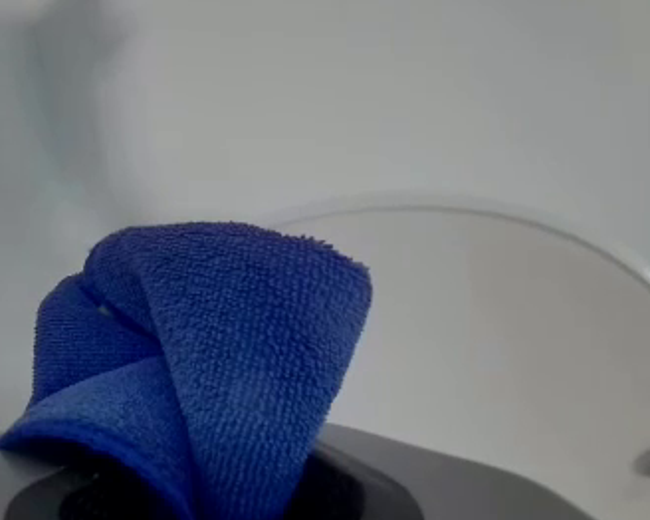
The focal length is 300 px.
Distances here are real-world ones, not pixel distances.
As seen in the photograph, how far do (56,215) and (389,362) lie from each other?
67.7 cm

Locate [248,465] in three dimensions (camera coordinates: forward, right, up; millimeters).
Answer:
(63, -16, -50)

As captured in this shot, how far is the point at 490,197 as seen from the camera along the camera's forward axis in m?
0.364

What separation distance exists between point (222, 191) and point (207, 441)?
15.62 inches

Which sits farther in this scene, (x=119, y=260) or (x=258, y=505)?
(x=119, y=260)

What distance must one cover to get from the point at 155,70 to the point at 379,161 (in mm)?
356

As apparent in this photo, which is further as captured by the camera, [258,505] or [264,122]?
[264,122]

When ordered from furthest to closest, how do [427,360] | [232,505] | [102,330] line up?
1. [427,360]
2. [102,330]
3. [232,505]

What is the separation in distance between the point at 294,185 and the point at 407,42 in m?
0.223

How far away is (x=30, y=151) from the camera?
0.379 meters

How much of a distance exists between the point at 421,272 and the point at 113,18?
0.621 m

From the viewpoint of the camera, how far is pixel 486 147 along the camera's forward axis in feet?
1.141

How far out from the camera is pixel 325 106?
0.359m

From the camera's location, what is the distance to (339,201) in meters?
0.393

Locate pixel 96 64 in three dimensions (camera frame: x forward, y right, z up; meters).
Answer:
(0.364, -0.367, 0.356)

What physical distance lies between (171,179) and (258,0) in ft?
0.948

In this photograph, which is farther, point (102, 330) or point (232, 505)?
point (102, 330)

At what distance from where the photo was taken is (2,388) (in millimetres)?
310

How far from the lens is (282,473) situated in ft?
0.219

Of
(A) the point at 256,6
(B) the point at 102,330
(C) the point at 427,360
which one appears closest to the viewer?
(B) the point at 102,330

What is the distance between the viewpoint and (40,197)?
16.04 inches

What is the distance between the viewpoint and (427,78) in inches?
13.14

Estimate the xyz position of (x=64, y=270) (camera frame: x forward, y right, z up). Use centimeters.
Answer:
(45.9, -52.8, -2.0)
